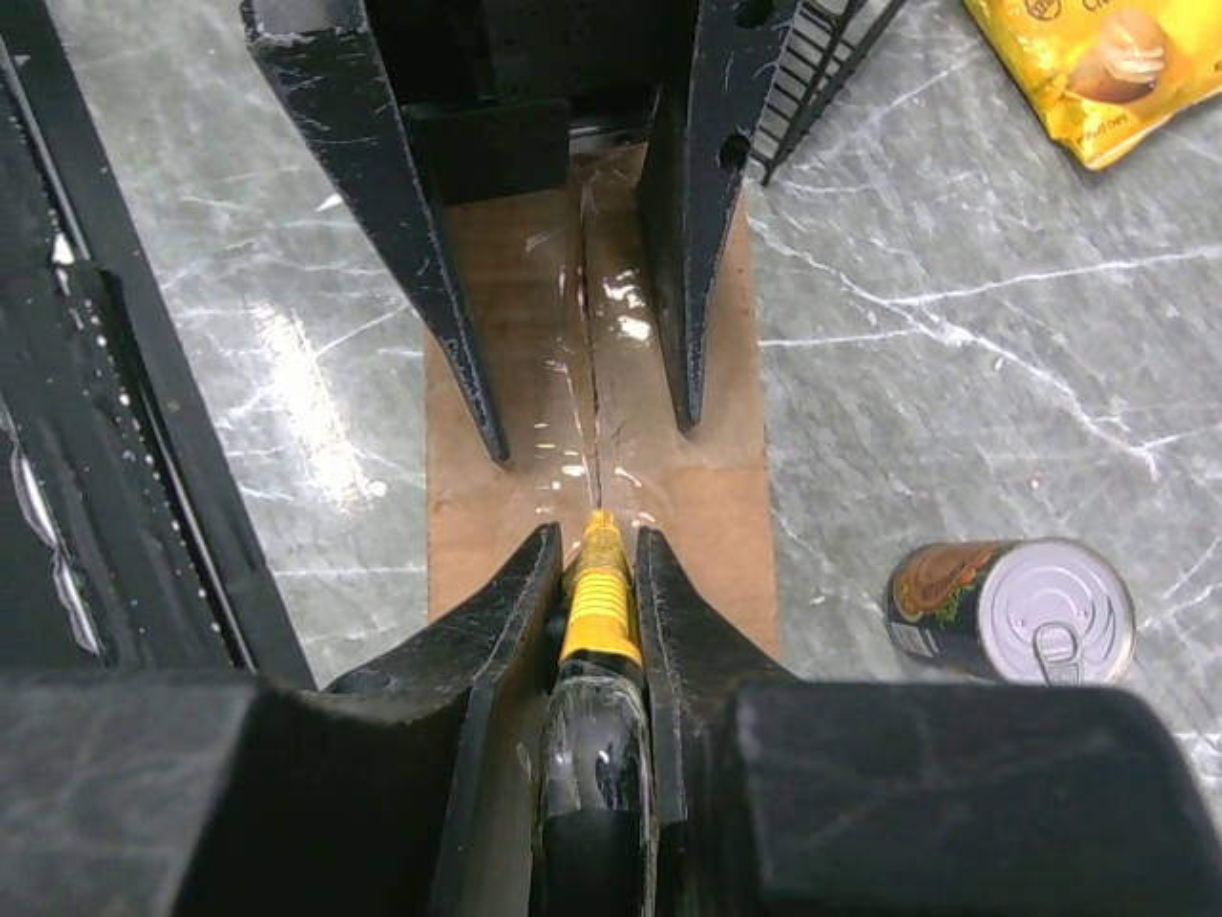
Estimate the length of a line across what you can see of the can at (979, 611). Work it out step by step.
Real size ~ 12.0 cm
Edges: (886, 611), (1133, 611)
Apparent size = 1133 - 886 = 247 px
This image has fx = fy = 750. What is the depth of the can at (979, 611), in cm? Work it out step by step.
Depth = focal length * real size / apparent size = 750 * 12.0 / 247 = 36.4 cm
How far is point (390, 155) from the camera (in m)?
0.15
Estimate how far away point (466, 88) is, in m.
0.18
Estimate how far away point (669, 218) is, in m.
0.19
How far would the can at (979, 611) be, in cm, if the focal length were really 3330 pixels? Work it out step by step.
Depth = focal length * real size / apparent size = 3330 * 12.0 / 247 = 161.8 cm
